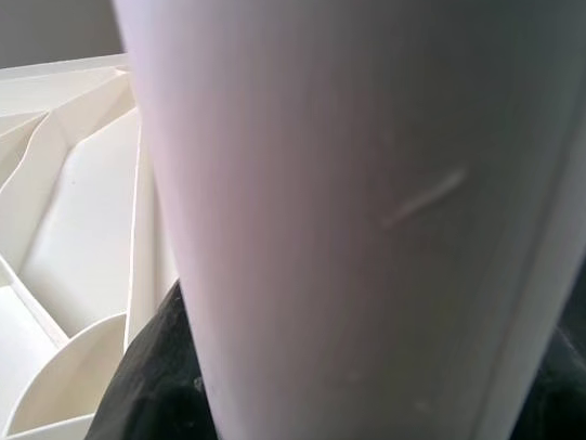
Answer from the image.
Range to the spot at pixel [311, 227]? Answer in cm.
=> 4.8 centimetres
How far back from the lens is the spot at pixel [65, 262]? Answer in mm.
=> 216 millimetres
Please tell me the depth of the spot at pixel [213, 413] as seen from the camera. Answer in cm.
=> 6.6 centimetres
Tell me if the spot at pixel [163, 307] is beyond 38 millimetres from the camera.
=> yep
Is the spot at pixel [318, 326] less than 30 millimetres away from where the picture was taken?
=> nope
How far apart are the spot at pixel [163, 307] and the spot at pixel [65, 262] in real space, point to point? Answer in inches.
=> 6.6 inches
